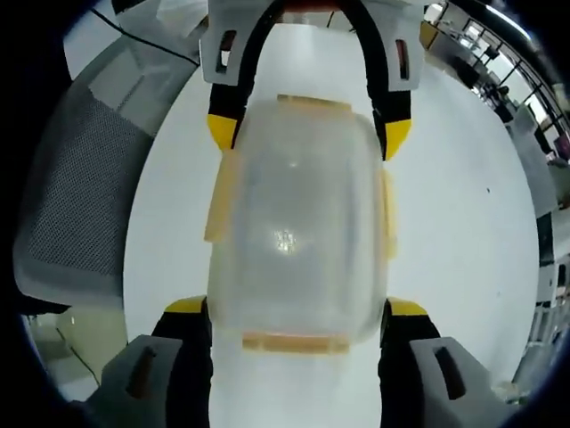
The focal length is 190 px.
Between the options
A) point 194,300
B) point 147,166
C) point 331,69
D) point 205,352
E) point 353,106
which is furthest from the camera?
point 331,69

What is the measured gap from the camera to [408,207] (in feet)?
0.630

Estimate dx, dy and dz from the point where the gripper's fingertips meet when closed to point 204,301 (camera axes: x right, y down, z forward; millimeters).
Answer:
(-60, -8, -38)

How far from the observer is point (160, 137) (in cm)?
20.0

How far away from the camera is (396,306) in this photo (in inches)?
3.26

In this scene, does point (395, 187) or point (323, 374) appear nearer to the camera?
point (323, 374)

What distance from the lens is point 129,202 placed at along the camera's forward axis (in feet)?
0.637

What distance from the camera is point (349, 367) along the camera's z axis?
14.4 cm

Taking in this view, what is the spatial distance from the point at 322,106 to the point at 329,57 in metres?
0.259

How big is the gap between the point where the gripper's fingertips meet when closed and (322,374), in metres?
0.109

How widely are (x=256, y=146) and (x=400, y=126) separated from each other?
10.2 cm

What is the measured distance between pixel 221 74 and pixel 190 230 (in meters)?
0.148

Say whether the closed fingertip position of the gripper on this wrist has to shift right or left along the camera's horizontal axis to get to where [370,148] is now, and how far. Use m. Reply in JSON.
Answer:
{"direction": "right", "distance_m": 0.050}

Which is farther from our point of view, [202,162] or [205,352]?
[202,162]

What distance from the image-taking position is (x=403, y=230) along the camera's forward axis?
185mm

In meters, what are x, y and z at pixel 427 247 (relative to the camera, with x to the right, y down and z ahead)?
(0.160, 0.036, 0.181)

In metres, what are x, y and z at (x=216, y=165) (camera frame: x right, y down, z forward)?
(-0.083, -0.057, 0.191)

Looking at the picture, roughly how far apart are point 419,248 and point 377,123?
150 millimetres

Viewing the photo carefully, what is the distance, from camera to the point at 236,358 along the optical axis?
14.3 centimetres

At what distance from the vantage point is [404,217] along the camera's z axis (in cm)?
18.9

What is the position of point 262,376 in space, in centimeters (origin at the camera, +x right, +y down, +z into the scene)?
(-3.0, 16.1, 13.9)

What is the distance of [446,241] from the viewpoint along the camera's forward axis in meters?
0.185

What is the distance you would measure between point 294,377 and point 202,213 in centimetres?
19.3

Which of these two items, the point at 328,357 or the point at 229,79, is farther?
the point at 328,357

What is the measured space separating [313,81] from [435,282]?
327 millimetres

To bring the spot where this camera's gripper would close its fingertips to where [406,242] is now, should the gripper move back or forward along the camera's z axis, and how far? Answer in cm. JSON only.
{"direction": "forward", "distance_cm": 5.4}

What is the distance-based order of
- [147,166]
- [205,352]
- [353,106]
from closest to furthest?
[205,352] < [147,166] < [353,106]
